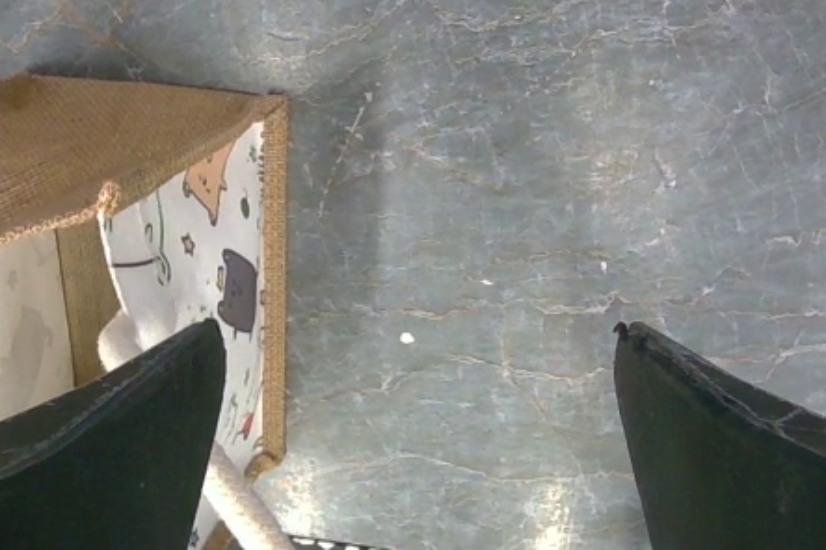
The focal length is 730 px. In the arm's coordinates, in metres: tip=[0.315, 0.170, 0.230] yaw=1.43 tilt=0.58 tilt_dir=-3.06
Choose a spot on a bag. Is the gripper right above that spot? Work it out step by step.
Bag: pixel (38, 160)
Where the gripper would land: (482, 159)
Offset right in the picture ≈ -0.180 m
Offset up in the picture ≈ 0.009 m
Picture right, in the arm's axes = (cos(yaw), sin(yaw)) = (cos(1.43), sin(1.43)) = (0.140, 0.990)
Picture up, in the arm's axes = (-sin(yaw), cos(yaw)) = (-0.990, 0.140)
Move = offset right * picture right + offset up * picture up = -0.180 * (0.140, 0.990) + 0.009 * (-0.990, 0.140) = (-0.034, -0.177) m
New position = tip + move = (0.315, 0.170) + (-0.034, -0.177) = (0.281, -0.007) m
Distance to move = sqrt((-0.034)^2 + (-0.177)^2) = 0.180 m
Lined up (within 0.02 m)? 0.180 >= 0.02, so no
